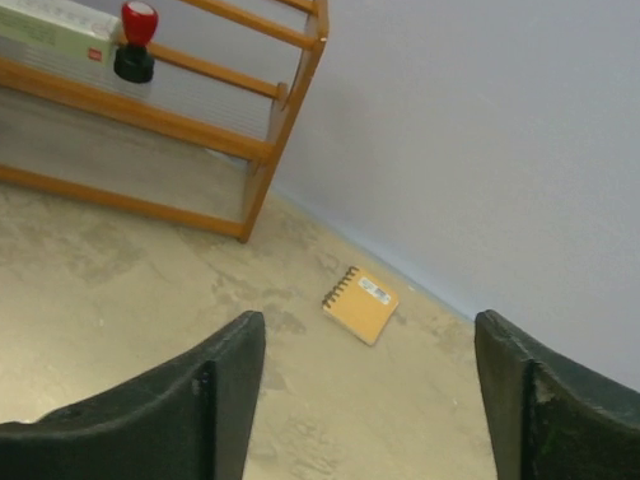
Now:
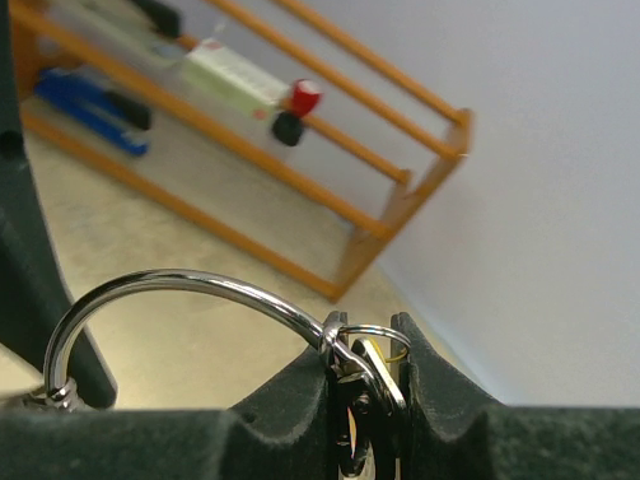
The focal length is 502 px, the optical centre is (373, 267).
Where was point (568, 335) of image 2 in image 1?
[483, 209]
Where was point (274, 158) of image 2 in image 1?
[129, 100]
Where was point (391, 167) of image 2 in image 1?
[264, 85]
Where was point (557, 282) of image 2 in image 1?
[460, 158]
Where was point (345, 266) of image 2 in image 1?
[246, 201]
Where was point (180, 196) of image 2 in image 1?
[40, 173]
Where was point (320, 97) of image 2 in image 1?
[156, 17]
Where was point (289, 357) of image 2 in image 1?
[212, 307]
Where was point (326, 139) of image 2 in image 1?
[182, 69]
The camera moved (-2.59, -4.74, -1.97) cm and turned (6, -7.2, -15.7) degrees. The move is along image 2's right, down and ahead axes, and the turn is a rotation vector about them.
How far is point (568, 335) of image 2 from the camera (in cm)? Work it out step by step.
Same point in image 1: (483, 209)
Lens distortion: small
Without the rotation = (483, 209) rotated by (-6, 7.2, 15.7) degrees = (555, 302)
Parallax in y = 302 − 335 = -33 px
Pixels from centre = 302 − 267 = 35 px
Depth = (focal length × move down − pixels from centre × move ahead) ÷ parallax = (502 × (-4.74) − 35 × (-1.97)) ÷ (-33) = (-2379.48 − (-68.95)) ÷ (-33) = -2310.53 ÷ (-33) = 70.0 cm
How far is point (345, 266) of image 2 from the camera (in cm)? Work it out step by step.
Same point in image 1: (246, 201)
Lens distortion: small
Without the rotation = (246, 201) rotated by (-6, 7.2, 15.7) degrees = (326, 232)
Parallax in y = 232 − 266 = -34 px
Pixels from centre = 232 − 267 = -35 px
Depth = (focal length × move down − pixels from centre × move ahead) ÷ parallax = (502 × (-4.74) − (-35) × (-1.97)) ÷ (-34) = (-2379.48 − 68.95) ÷ (-34) = -2448.43 ÷ (-34) = 72.0 cm
